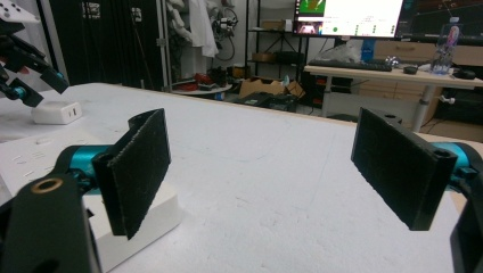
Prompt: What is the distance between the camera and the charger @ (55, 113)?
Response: Approx. 38.6 centimetres

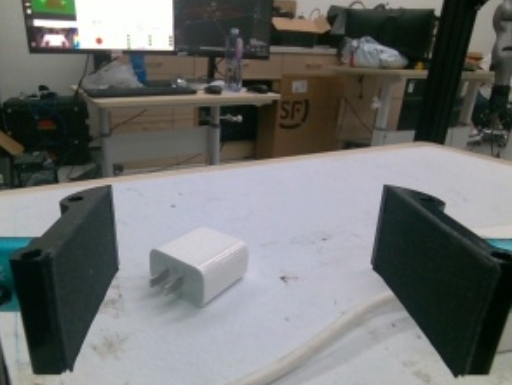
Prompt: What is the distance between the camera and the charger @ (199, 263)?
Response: Approx. 22.8 centimetres

